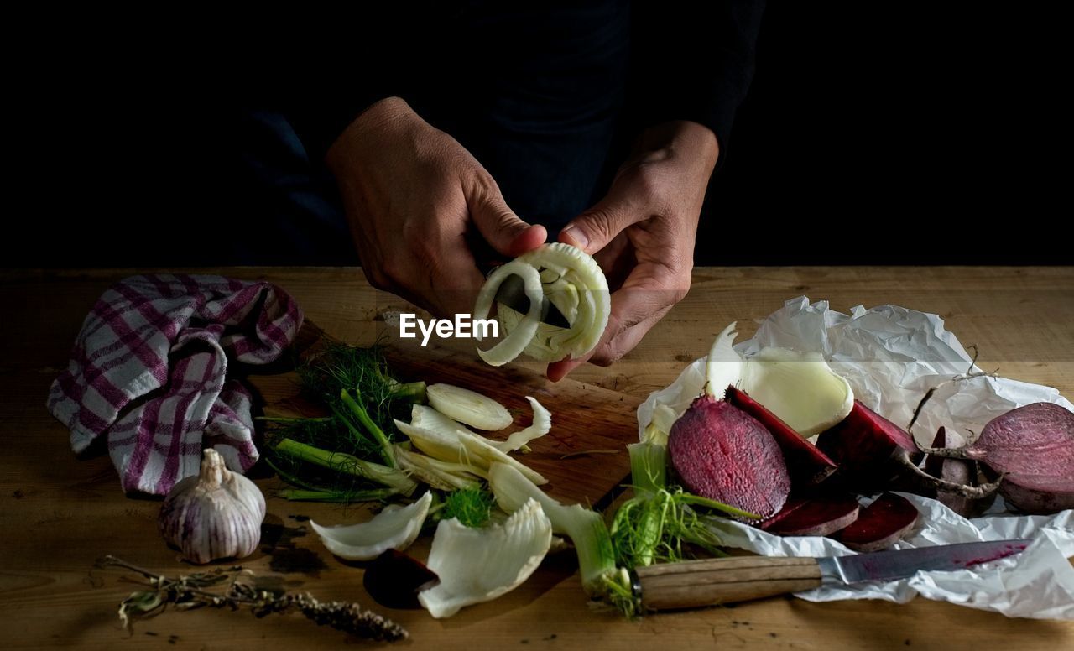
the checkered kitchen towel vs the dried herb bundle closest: The dried herb bundle.
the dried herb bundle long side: 5.7 inches.
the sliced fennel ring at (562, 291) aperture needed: 2.4 inches.
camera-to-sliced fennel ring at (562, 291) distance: 30.2 inches.
